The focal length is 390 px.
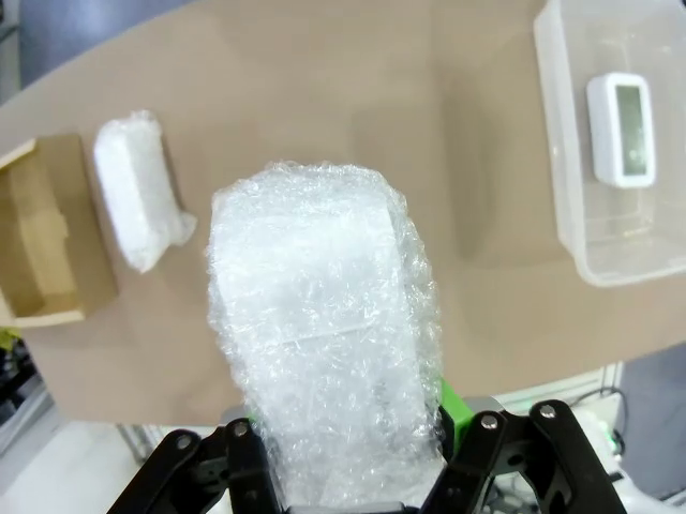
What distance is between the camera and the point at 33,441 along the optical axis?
3.881 ft

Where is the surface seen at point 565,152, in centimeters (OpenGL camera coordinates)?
(22.5, 11.5, -34.9)

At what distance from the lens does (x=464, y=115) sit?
15.96 inches

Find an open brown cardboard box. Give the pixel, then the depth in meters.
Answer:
(43,229), 0.474 meters

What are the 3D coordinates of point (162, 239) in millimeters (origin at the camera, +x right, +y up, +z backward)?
(-207, 27, -404)

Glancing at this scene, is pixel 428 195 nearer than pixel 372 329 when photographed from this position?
No

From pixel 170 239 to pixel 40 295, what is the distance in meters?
0.33

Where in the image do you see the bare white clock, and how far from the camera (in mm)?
[622,129], 348 mm

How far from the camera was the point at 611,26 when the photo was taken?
13.66 inches

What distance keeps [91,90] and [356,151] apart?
0.38m

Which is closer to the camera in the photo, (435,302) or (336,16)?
(336,16)

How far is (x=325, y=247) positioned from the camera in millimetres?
88

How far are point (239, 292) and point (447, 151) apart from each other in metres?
0.38

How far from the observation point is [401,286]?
0.09 metres

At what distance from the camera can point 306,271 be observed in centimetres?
8.9

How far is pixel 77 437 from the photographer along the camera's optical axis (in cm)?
137.5

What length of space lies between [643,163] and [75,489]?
2131 millimetres

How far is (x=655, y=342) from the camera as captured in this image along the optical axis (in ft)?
1.56

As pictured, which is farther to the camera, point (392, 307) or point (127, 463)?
point (127, 463)
